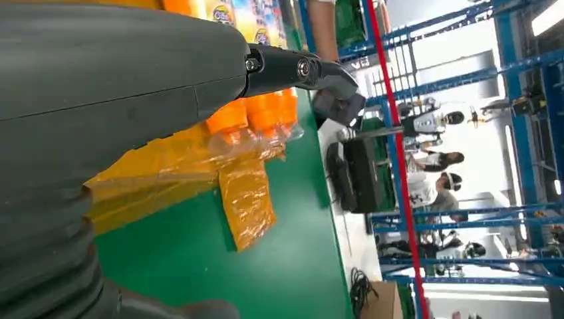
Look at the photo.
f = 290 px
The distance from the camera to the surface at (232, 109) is 12.9 in.
